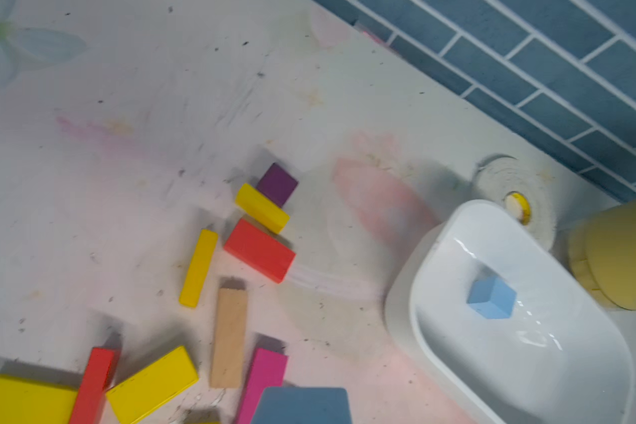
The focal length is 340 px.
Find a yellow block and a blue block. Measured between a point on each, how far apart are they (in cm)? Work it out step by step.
Yellow block: pixel (152, 388), depth ≈ 24.8 cm
Blue block: pixel (493, 296), depth ≈ 35.8 cm
Gap in the image plane ≈ 31.7 cm
Depth gap = 35.8 − 24.8 = 11.0 cm
Straight-line distance = √(gap in the image plane² + depth gap²) = √(31.7² + 11.0²) = 33.6 cm
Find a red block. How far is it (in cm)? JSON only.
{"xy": [88, 404], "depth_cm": 23.5}
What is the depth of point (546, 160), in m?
0.482
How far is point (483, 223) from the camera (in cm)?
36.5
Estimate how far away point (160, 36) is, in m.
0.343
